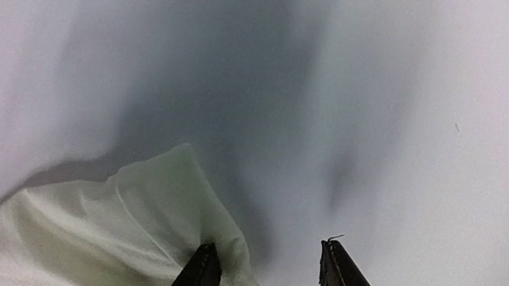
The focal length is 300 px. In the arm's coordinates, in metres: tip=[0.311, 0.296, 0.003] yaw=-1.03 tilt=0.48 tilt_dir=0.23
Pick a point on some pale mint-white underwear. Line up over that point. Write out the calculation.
Pale mint-white underwear: pixel (104, 253)
Where the gripper would land: (264, 246)
Gap right in the picture: about -0.058 m
Gap up in the picture: about 0.002 m
Picture right, in the arm's axes = (cos(yaw), sin(yaw)) = (cos(-1.03), sin(-1.03)) = (0.515, -0.857)
Picture up, in the arm's axes = (-sin(yaw), cos(yaw)) = (0.857, 0.515)
Move = gap right * picture right + gap up * picture up = -0.058 * (0.515, -0.857) + 0.002 * (0.857, 0.515) = (-0.028, 0.051) m
Goal = tip + move = (0.311, 0.296) + (-0.028, 0.051) = (0.283, 0.347) m
Length of the move = sqrt((-0.028)^2 + 0.051^2) = 0.058 m
Lined up before the move (within 0.02 m)? 0.058 >= 0.02, so no
